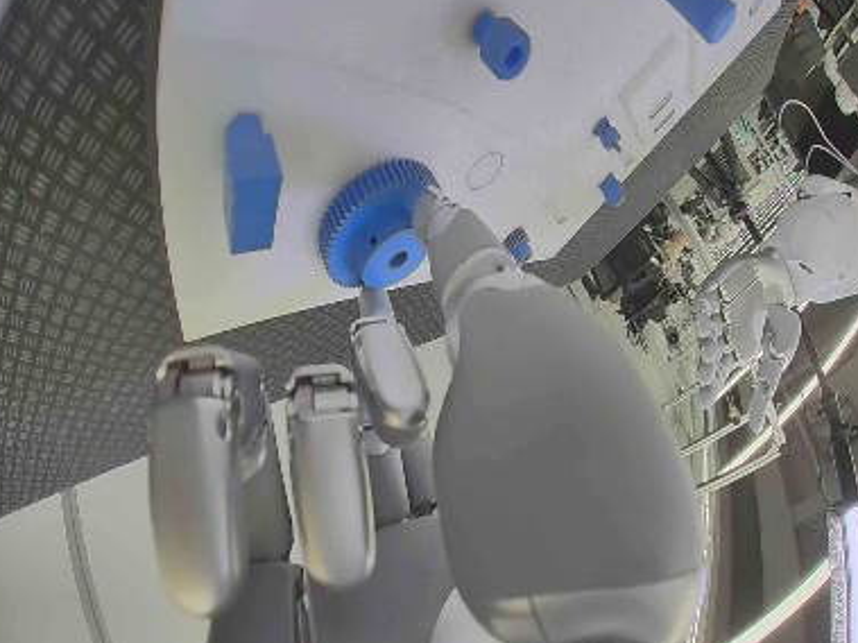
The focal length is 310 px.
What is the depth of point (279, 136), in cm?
7.8
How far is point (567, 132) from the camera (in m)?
0.176
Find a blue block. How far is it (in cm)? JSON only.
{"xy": [254, 182], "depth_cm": 6.1}
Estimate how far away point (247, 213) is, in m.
0.065
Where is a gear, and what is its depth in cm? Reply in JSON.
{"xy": [376, 227], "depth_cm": 12.3}
